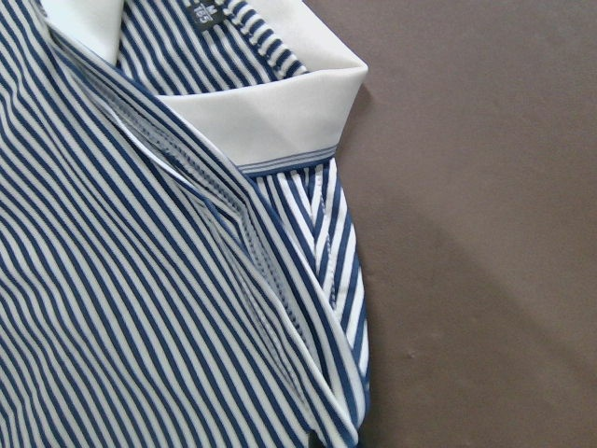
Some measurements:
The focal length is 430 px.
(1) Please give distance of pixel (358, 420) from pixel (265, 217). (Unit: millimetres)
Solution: ~88mm
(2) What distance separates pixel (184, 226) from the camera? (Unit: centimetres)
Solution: ~19.3cm
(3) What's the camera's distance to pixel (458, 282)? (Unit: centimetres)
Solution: ~18.0cm
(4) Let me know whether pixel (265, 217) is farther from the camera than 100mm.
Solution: yes
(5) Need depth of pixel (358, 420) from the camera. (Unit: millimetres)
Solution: ~167mm
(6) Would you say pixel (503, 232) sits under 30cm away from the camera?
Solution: yes
